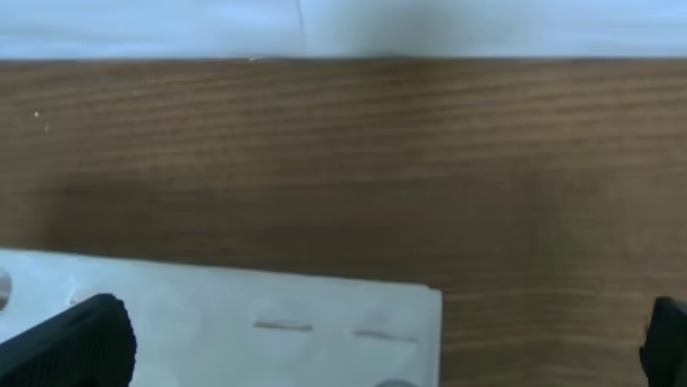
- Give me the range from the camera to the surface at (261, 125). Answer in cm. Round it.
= 29
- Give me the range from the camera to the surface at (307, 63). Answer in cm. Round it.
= 31
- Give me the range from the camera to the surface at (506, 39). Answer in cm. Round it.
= 29
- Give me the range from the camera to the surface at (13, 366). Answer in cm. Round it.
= 8
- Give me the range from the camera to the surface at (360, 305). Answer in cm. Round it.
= 16
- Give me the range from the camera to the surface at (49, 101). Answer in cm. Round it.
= 31
